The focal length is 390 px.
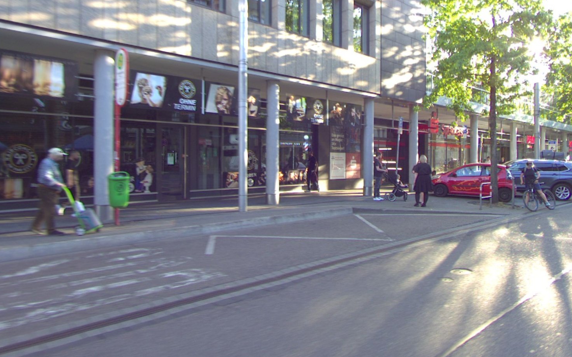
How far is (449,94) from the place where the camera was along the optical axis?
52.1ft

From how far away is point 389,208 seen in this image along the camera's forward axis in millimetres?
11524

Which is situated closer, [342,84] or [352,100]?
[342,84]

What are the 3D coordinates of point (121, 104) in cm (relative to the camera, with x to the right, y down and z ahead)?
(-344, -150, 798)

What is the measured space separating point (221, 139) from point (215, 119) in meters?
2.07

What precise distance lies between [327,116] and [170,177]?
6.47 m

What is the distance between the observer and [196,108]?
1042 cm

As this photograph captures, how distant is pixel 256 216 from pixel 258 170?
6898 mm

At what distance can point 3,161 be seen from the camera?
10.1 meters

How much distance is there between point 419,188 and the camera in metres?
12.9

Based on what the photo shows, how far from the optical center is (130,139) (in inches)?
721

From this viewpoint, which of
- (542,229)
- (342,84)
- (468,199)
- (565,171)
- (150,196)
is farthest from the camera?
(565,171)

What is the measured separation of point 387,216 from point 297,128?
9.02m

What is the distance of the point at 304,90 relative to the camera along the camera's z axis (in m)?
14.3

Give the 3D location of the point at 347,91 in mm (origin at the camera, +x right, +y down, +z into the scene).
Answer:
(2356, -3197, 14605)

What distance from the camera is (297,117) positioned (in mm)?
12958

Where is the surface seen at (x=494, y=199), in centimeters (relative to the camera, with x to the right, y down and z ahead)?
(758, 73, 1421)

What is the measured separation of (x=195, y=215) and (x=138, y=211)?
5.62ft

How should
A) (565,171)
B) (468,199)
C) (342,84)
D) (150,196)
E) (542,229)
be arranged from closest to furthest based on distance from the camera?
1. (542,229)
2. (150,196)
3. (342,84)
4. (468,199)
5. (565,171)

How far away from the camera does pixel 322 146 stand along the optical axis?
1798cm

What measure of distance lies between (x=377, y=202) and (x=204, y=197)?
19.7 ft

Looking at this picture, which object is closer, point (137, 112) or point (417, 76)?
point (137, 112)

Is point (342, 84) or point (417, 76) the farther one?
point (417, 76)
